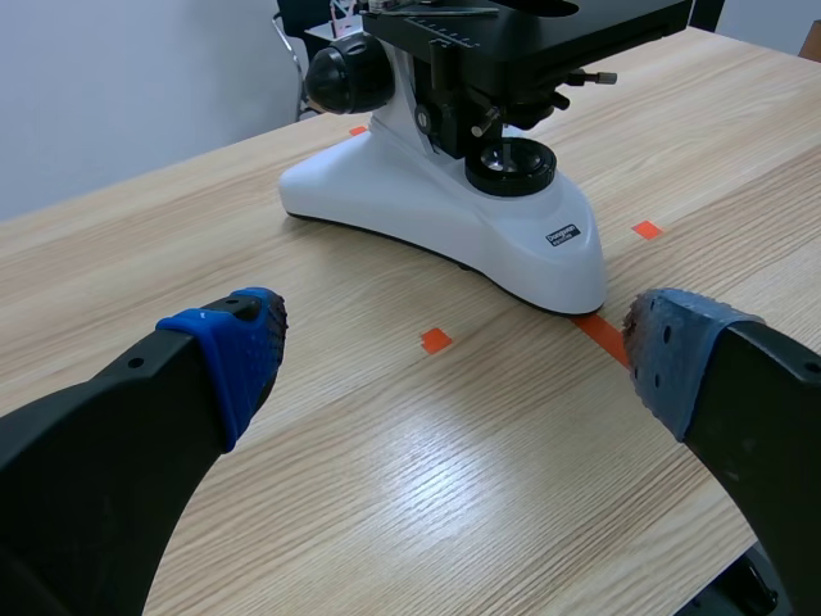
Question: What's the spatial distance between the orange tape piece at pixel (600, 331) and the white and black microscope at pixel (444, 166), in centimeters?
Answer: Around 16.6cm

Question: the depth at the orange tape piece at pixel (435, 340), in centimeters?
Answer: Around 36.1cm

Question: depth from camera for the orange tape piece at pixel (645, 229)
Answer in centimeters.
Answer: Around 42.7cm

